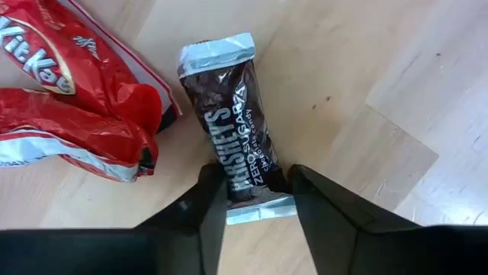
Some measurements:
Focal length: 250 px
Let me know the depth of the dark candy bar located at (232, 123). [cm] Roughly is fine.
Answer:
9 cm
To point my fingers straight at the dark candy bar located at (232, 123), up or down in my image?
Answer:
up
